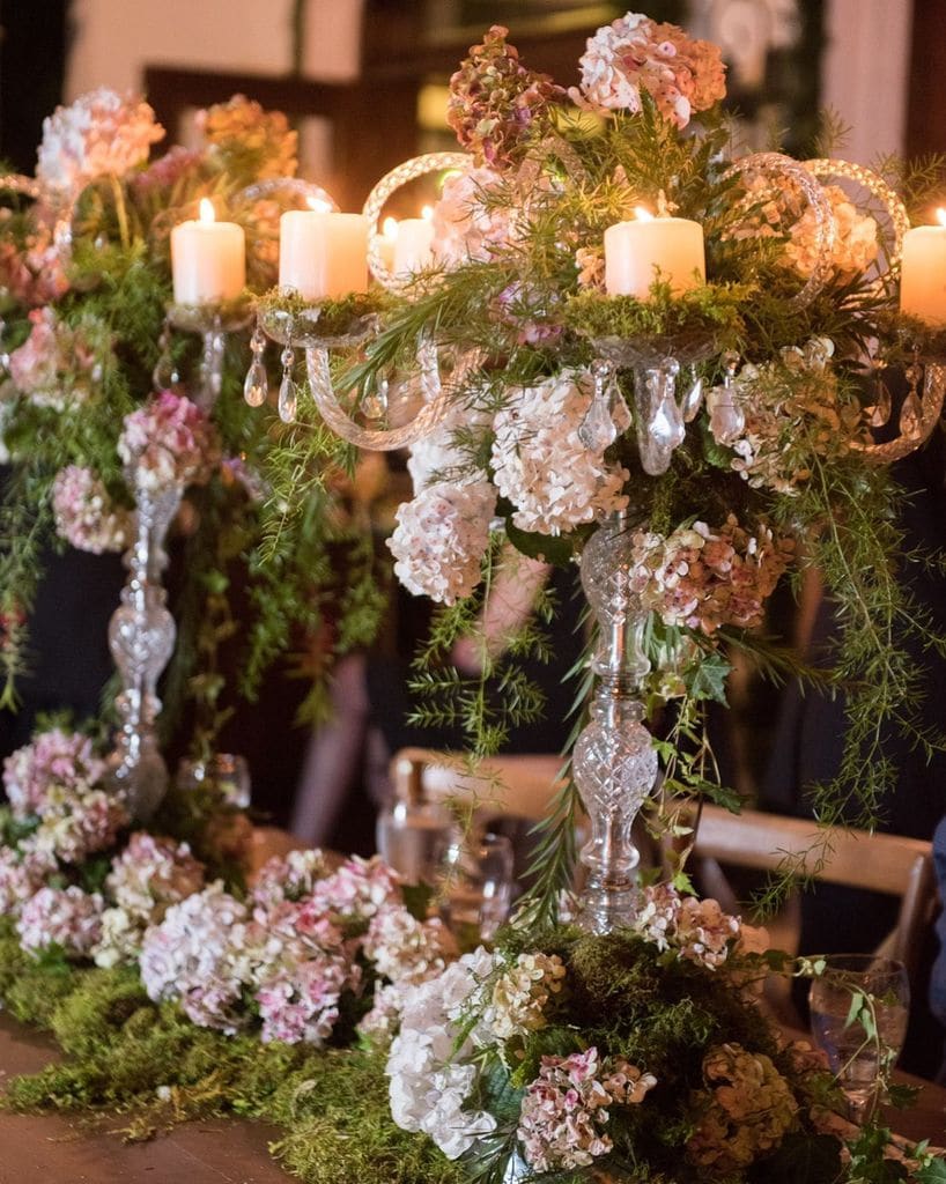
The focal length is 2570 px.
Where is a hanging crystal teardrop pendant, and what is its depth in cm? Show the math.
Position in the image: (257, 372)
Opposite edges: (255, 406), (258, 326)
Size in the image = √((258 - 255)² + (406 - 326)²) = 80 px
Actual size ≈ 6.2 cm
Depth = focal length × actual size / size in the image = 2570 × 6.2 / 80 = 199.2 cm
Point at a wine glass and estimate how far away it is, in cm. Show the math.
Position in the image: (859, 1023)
Opposite edges: (858, 954), (860, 1124)
Size in the image = √((860 - 858)² + (1124 - 954)²) = 170 px
Actual size ≈ 13.1 cm
Depth = focal length × actual size / size in the image = 2570 × 13.1 / 170 = 198.0 cm
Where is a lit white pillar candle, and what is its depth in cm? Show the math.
Position in the image: (207, 259)
Opposite edges: (206, 303), (208, 200)
Size in the image = √((208 - 206)² + (303 - 200)²) = 103 px
Actual size ≈ 9.3 cm
Depth = focal length × actual size / size in the image = 2570 × 9.3 / 103 = 232.0 cm
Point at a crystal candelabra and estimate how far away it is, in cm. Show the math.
Position in the image: (614, 731)
Opposite edges: (611, 930), (618, 513)
Size in the image = √((618 - 611)² + (930 - 513)²) = 417 px
Actual size ≈ 32.3 cm
Depth = focal length × actual size / size in the image = 2570 × 32.3 / 417 = 199.1 cm
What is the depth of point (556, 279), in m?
1.89
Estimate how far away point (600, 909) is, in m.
1.99
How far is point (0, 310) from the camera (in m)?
2.54
